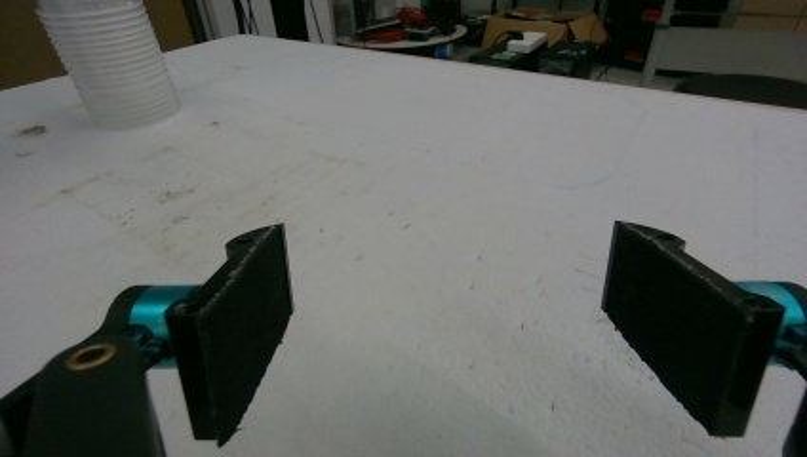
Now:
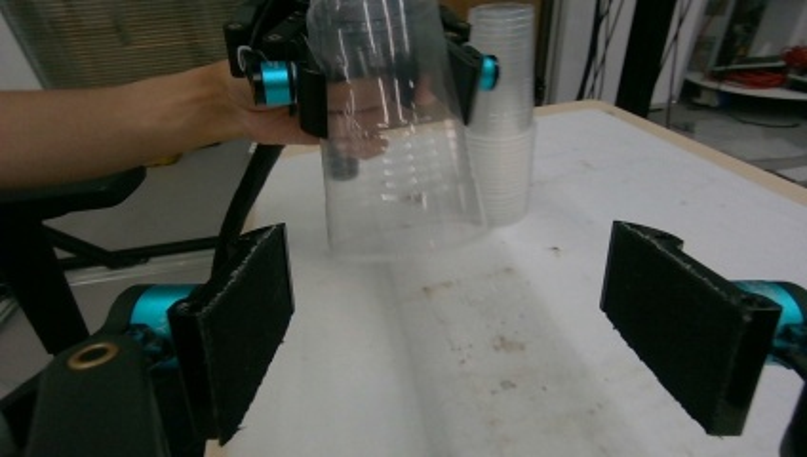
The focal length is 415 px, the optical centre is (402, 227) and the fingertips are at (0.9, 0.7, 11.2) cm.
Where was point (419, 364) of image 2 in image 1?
[68, 244]
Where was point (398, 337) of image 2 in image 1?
[34, 236]
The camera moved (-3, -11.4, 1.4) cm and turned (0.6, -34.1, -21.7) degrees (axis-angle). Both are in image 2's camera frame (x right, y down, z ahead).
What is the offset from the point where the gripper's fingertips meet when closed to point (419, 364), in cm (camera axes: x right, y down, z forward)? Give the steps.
Same point in image 1: (68, 244)
Lens distortion: small
With the camera's turn undone = (68, 244) rotated by (-0.6, 34.1, 21.7) degrees = (375, 187)
Disparity in y = 187 - 364 = -177 px
Pixels from centre = 187 - 227 = -40 px
Depth = (focal length · move down - pixels from centre · move ahead) / disparity = (415 · (-11.4) - (-40) · 1.4) / (-177) = (-4731 - (-56)) / (-177) = -4675 / (-177) = 26.4 cm
Right of the camera = (x - centre x) · depth / focal length = (419 - 402) · 26.4 / 415 = 1.1 cm
Down from the camera = (y - centre y) · depth / focal length = (364 - 227) · 26.4 / 415 = 8.7 cm
Offset = (right, down, depth) - fingertips = (1.1, 8.7, 26.4) - (0.9, 0.7, 11.2) = (0.2, 8.0, 15.2) cm
Between the fingers? no
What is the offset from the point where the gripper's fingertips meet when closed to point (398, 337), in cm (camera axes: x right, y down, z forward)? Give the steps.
Same point in image 1: (34, 236)
Lens distortion: small
With the camera's turn undone = (34, 236) rotated by (-0.6, 34.1, 21.7) degrees = (359, 174)
Disparity in y = 174 - 337 = -163 px
Pixels from centre = 174 - 227 = -53 px
Depth = (focal length · move down - pixels from centre · move ahead) / disparity = (415 · (-11.4) - (-53) · 1.4) / (-163) = (-4731 - (-74.2)) / (-163) = -4656.8 / (-163) = 28.6 cm
Right of the camera = (x - centre x) · depth / focal length = (398 - 402) · 28.6 / 415 = -0.3 cm
Down from the camera = (y - centre y) · depth / focal length = (337 - 227) · 28.6 / 415 = 7.6 cm
Offset = (right, down, depth) - fingertips = (-0.3, 7.6, 28.6) - (0.9, 0.7, 11.2) = (-1.2, 6.9, 17.4) cm
Between the fingers? no
